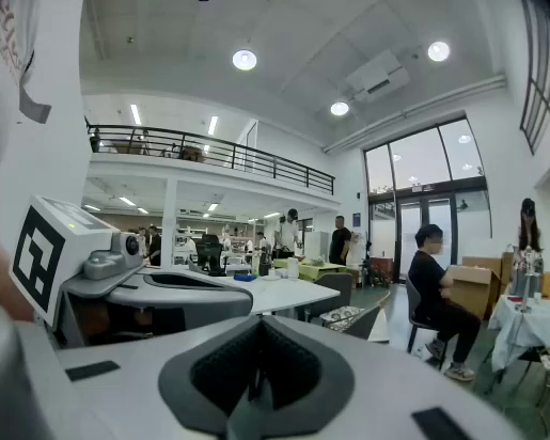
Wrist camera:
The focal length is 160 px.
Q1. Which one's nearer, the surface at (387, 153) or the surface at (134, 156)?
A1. the surface at (134, 156)

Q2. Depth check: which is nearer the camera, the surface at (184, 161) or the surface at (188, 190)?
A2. the surface at (184, 161)

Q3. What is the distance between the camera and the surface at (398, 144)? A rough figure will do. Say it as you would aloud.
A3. four hundred twenty-seven centimetres

